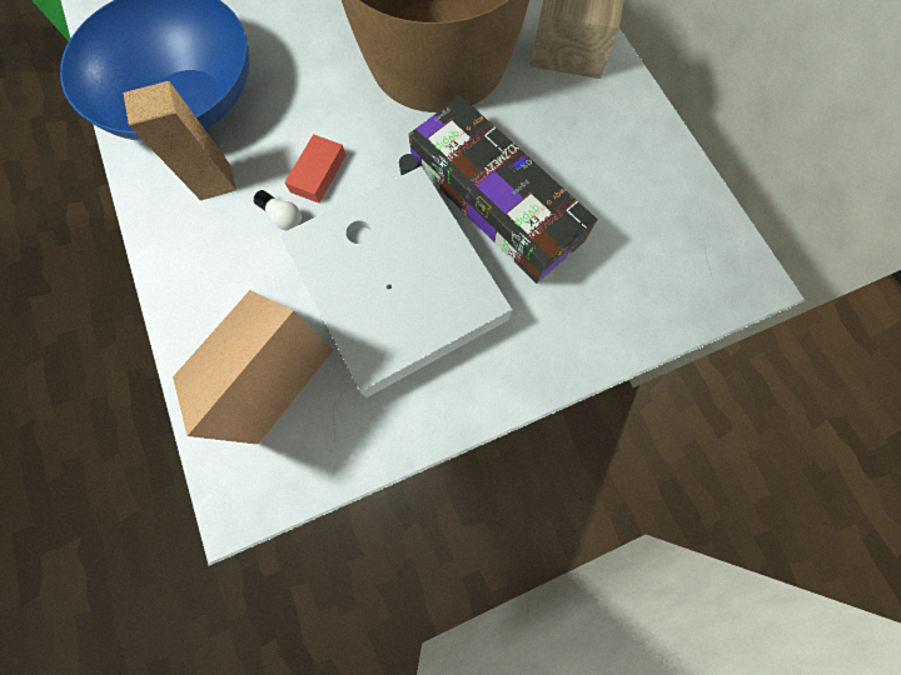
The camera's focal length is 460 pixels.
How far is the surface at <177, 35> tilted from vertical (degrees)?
51
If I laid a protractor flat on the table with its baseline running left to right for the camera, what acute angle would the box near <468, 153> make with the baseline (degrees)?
48
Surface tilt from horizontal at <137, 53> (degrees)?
38
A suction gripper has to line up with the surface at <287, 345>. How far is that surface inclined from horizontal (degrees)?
90
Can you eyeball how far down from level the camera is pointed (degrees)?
74
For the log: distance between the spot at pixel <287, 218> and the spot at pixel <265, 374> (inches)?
6.7
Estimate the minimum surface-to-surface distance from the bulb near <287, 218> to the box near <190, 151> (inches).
1.3
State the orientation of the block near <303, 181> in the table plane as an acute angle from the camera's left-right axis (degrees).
67
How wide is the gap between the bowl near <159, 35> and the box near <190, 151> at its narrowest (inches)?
0.3
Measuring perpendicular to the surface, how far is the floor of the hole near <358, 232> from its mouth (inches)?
0.5
